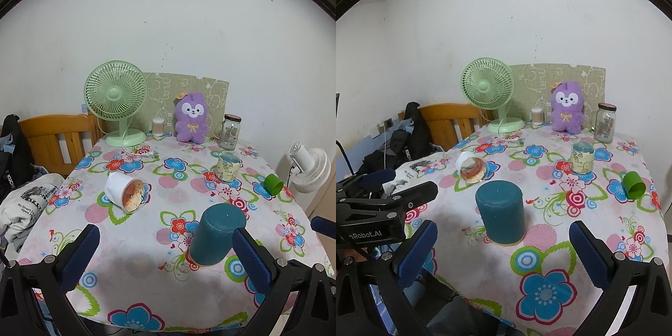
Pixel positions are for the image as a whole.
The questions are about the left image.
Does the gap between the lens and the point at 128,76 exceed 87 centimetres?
no

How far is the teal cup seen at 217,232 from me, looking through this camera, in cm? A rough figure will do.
Its depth is about 17 centimetres.

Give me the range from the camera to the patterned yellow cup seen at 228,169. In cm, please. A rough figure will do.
Around 42 centimetres.

